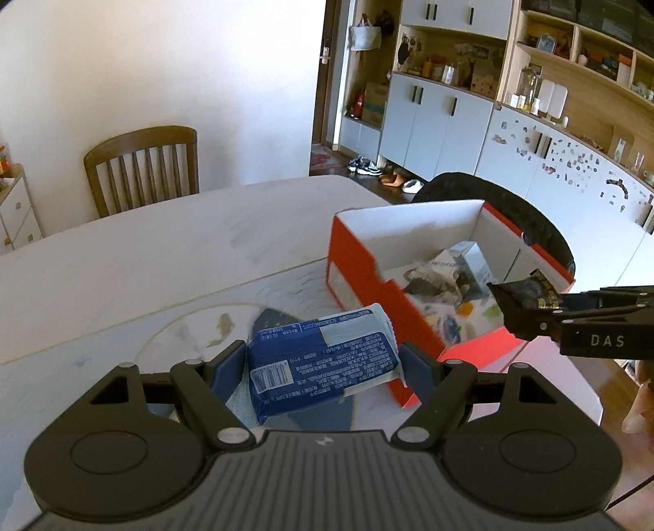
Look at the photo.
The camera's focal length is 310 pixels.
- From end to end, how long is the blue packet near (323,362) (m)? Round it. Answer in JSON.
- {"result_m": 0.07}
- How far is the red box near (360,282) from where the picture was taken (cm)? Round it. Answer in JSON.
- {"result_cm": 33}
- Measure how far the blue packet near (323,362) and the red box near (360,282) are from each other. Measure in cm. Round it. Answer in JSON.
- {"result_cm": 20}
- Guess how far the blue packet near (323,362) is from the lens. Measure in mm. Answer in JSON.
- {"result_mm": 136}
